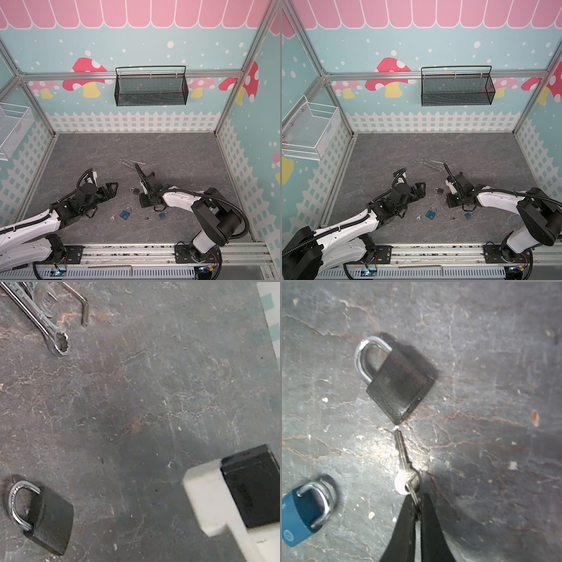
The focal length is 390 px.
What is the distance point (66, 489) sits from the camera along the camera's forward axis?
0.29 metres

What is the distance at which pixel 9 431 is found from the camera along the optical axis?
25.3 centimetres

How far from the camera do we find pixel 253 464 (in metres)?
0.21

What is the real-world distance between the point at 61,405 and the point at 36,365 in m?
0.04

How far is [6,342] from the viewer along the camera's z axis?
266 mm

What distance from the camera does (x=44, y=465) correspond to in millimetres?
273

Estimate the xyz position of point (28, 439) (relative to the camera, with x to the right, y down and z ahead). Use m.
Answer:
(-0.076, 0.012, 0.266)

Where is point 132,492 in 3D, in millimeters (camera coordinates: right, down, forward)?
(-11, 54, 350)

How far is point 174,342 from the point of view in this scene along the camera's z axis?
1.585ft

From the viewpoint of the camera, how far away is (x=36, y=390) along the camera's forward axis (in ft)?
0.93

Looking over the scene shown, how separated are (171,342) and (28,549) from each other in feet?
0.98

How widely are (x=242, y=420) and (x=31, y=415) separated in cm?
36.2

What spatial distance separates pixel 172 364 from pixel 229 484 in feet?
0.88

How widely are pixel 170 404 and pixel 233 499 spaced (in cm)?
23.0

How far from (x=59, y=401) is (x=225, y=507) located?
13.7 centimetres

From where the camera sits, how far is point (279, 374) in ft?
2.48

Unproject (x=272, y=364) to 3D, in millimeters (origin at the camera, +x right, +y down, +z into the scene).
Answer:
(198, -92, 744)

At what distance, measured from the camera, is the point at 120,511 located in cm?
33.2
